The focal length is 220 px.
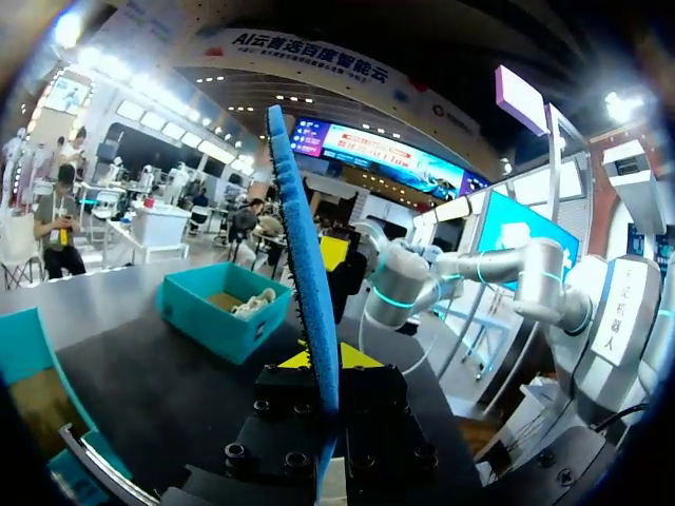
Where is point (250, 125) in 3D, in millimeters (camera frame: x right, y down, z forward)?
(-3010, -4694, 6506)

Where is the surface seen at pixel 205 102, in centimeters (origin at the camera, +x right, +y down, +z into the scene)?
(-410.2, -490.1, 485.0)

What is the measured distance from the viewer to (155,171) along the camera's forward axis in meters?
4.212

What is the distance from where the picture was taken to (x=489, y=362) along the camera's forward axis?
2.018 meters

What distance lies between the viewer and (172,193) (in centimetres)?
436.5

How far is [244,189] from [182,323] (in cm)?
700.8

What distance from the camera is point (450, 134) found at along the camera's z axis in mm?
4783

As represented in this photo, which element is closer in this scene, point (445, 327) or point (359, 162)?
point (445, 327)

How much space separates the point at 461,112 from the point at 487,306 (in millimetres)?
5258

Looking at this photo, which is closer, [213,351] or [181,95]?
[213,351]

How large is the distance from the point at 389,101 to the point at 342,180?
2983mm

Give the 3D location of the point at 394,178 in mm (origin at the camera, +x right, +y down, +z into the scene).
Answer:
(1858, -2481, 6488)

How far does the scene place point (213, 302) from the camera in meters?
0.745

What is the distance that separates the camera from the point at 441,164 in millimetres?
6048

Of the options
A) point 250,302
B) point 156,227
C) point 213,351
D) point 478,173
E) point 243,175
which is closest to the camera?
point 213,351

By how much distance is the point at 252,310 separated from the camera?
0.624m

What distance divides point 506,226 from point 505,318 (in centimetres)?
212.5

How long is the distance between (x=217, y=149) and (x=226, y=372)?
298.72 inches

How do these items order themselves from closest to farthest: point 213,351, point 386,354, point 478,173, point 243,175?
point 213,351, point 386,354, point 478,173, point 243,175

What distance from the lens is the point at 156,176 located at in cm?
426.0

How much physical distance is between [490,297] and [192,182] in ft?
23.434

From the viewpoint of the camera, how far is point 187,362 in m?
0.410

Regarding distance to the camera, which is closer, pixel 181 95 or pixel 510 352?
pixel 510 352
